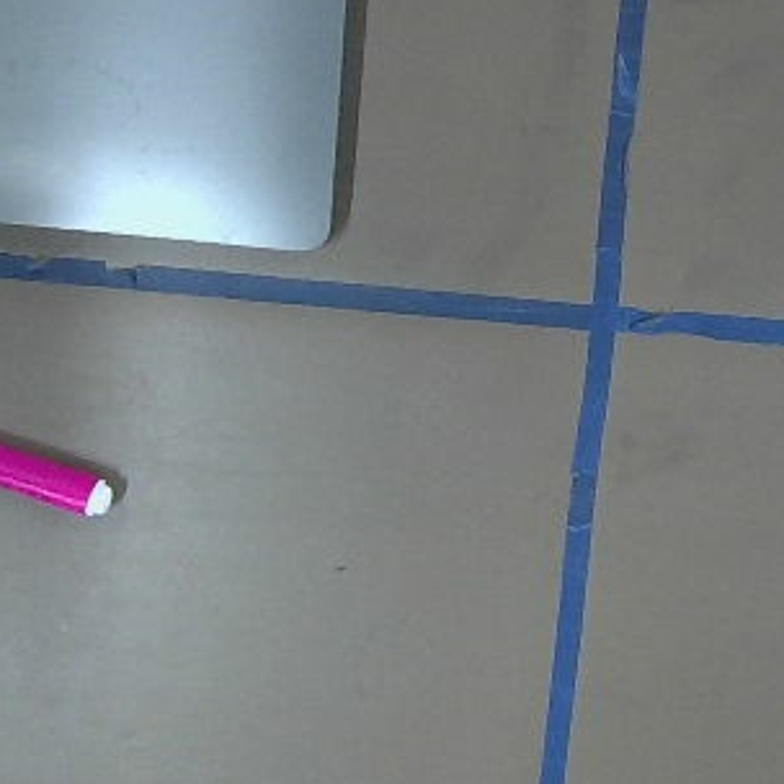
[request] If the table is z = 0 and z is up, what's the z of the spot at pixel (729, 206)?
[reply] It's 0 millimetres up.
